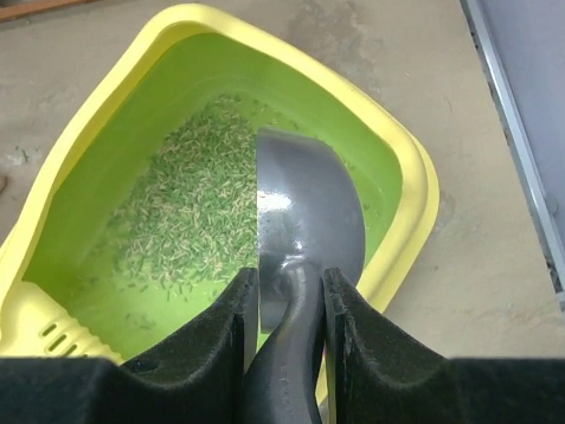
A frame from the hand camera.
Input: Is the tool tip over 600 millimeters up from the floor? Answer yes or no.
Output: No
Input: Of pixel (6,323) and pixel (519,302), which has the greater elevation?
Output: pixel (6,323)
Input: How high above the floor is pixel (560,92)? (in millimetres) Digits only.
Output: 43
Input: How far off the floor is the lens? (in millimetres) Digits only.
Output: 456
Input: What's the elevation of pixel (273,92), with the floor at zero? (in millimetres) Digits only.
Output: 18
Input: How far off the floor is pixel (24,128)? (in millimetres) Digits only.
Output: 0
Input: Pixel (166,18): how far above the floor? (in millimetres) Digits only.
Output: 162
